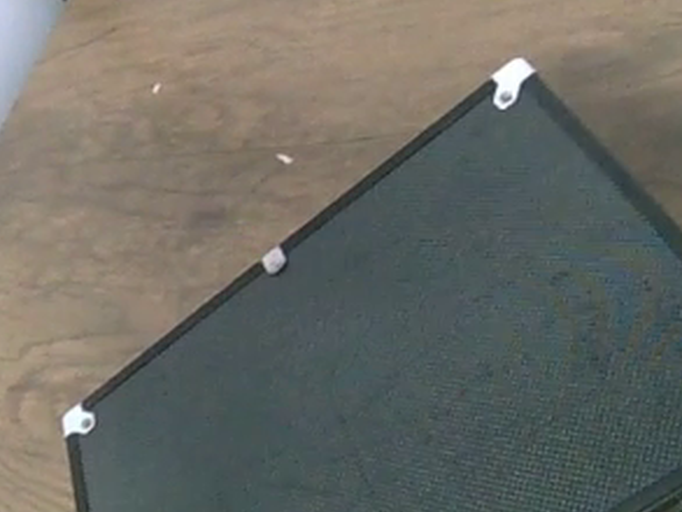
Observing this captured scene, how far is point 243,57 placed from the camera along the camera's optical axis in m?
0.656

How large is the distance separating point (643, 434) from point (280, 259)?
7.57 inches

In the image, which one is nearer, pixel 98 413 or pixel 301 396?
pixel 301 396

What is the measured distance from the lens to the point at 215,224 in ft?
1.906

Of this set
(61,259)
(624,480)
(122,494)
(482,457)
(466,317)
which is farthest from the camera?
(61,259)

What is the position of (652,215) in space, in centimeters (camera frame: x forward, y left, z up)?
(34.0, -11.3, 1.5)

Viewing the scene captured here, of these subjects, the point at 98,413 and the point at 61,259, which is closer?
the point at 98,413

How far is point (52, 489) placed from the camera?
21.60 inches

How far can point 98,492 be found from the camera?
432mm

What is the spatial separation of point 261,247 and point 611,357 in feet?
0.873

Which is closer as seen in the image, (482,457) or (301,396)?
(482,457)

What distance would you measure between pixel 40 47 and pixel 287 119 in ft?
1.535

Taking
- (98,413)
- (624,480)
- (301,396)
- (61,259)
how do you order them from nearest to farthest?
(624,480) → (301,396) → (98,413) → (61,259)

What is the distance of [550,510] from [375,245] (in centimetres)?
14.5

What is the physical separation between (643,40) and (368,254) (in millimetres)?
181

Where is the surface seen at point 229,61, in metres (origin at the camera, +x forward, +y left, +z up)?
(0.663, 0.083, 0.143)

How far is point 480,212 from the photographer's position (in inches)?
15.15

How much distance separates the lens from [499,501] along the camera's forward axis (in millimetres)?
320

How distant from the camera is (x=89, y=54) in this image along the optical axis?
0.801 metres

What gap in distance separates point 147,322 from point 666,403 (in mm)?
353

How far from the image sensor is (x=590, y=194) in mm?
359

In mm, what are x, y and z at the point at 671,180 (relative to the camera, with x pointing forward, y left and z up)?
(416, -146, 34)

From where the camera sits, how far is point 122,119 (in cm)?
71.3
